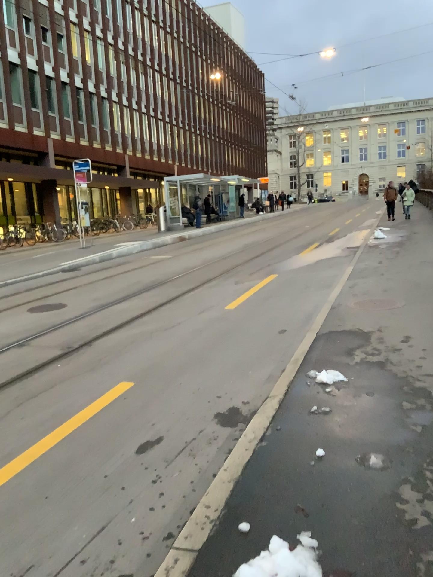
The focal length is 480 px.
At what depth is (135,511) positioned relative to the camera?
2.59 metres

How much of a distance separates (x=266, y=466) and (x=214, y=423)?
834mm

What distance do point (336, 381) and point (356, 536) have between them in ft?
5.91

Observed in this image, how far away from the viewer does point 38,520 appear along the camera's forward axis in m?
2.59

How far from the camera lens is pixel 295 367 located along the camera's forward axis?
14.0 feet

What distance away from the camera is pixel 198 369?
4.70 m

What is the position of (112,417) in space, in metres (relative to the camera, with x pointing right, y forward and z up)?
(-0.81, 3.79, -1.06)

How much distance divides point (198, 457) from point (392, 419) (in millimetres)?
1277

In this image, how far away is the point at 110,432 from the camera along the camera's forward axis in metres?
3.53

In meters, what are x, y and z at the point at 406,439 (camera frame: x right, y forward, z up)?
(1.13, 2.85, -0.93)

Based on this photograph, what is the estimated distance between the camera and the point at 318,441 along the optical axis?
2.95 m

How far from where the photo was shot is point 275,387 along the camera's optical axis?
392 centimetres

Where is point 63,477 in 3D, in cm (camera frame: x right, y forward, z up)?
(-95, 299, -122)

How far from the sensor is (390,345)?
4645 millimetres

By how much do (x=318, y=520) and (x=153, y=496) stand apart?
0.95 m

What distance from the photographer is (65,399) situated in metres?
4.20
